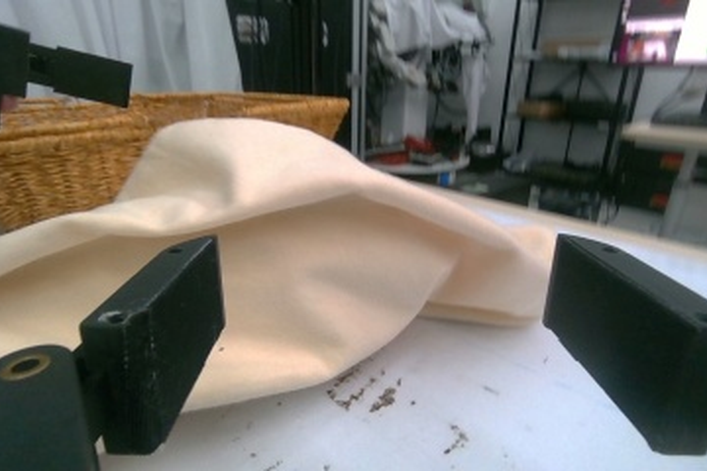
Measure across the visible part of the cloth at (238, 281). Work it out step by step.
True size ≈ 11.1 cm
Opposite edges: (227, 120), (246, 398)
Size in the image = √((246 − 227)² + (398 − 120)²) = 279 px
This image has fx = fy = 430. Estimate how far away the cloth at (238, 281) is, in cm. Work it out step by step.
Distance from the camera = focal length × true size / size in the image = 430 × 11.1 / 279 = 17.1 cm
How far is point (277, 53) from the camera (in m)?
1.94
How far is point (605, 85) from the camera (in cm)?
260.9
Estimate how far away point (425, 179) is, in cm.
287.9
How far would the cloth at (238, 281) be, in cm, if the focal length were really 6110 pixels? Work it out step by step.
Distance from the camera = focal length × true size / size in the image = 6110 × 11.1 / 279 = 243.1 cm
